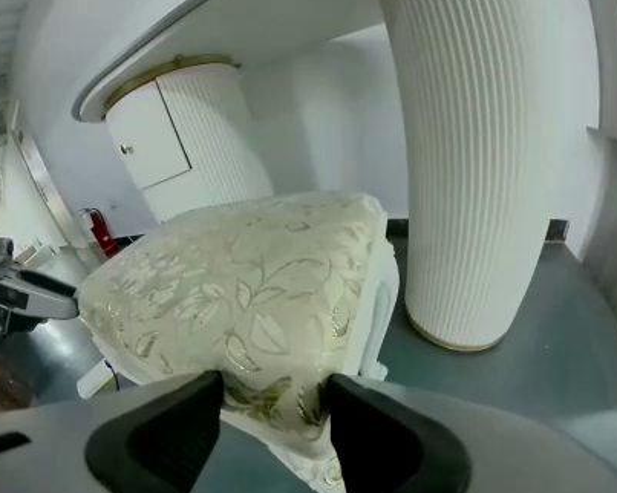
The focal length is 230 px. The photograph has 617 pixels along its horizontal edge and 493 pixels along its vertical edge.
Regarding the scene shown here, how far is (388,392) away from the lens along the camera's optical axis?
3.04 inches

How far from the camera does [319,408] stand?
3.71 inches

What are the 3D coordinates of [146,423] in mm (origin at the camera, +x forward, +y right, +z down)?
(48, -47, 54)

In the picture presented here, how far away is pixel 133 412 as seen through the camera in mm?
51

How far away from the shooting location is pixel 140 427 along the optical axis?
0.046 metres

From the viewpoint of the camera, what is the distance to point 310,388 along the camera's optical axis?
0.096m

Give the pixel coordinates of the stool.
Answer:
(239, 296)

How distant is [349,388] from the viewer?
0.274ft

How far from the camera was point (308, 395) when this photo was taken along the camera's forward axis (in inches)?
3.74

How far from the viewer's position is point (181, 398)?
0.212 ft
